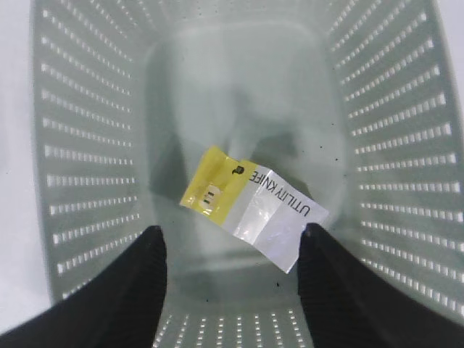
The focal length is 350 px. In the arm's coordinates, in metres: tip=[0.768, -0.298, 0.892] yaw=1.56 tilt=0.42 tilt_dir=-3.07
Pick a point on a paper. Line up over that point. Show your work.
Paper: pixel (253, 206)
Where the gripper would land: (232, 207)
Error right in the image ≈ 0.011 m
Error up in the image ≈ 0.000 m
Image right, in the arm's axes = (cos(yaw), sin(yaw)) = (cos(1.56), sin(1.56)) = (0.011, 1.000)
Image up, in the arm's axes = (-sin(yaw), cos(yaw)) = (-1.000, 0.011)
Move = error right × image right + error up × image up = 0.011 × (0.011, 1.000) + 0.000 × (-1.000, 0.011) = (0.000, 0.011) m
Target = tip + move = (0.768, -0.298) + (0.000, 0.011) = (0.768, -0.287) m
Length of the move = √(0.000² + 0.011²) = 0.011 m
Already lined up (within 0.02 m)? 0.011 < 0.02, so yes
